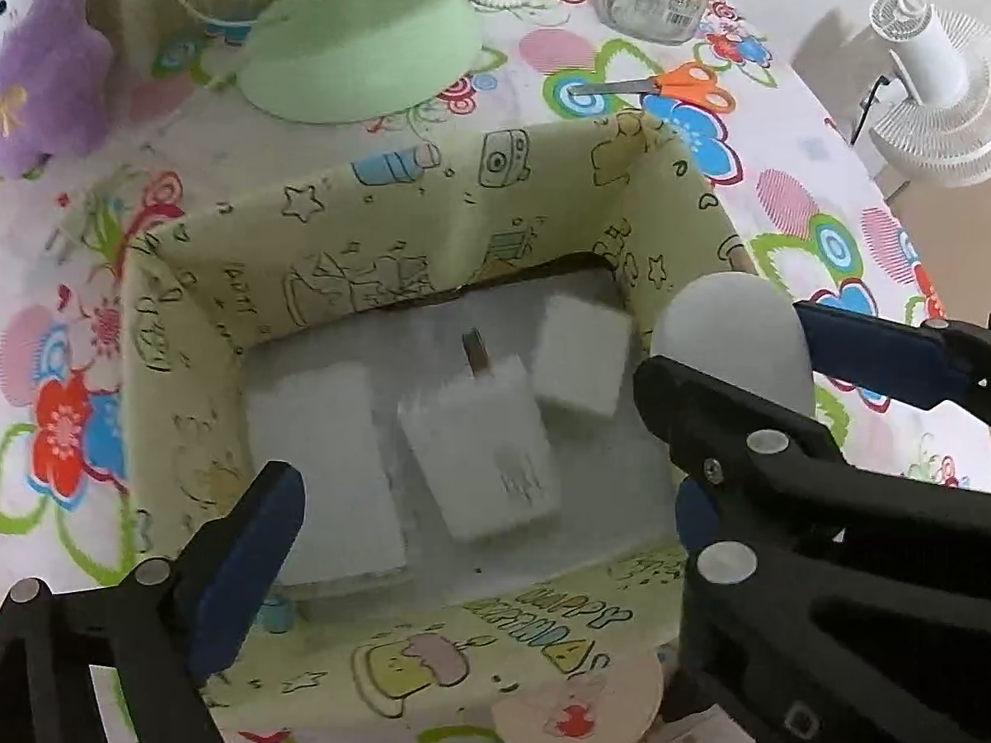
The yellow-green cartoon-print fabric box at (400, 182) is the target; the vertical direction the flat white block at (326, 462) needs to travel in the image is up.
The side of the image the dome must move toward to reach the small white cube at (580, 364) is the left.
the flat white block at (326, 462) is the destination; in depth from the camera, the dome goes farther
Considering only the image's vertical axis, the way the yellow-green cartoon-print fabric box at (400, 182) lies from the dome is up.
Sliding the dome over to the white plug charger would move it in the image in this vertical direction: down.
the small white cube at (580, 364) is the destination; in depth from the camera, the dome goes farther
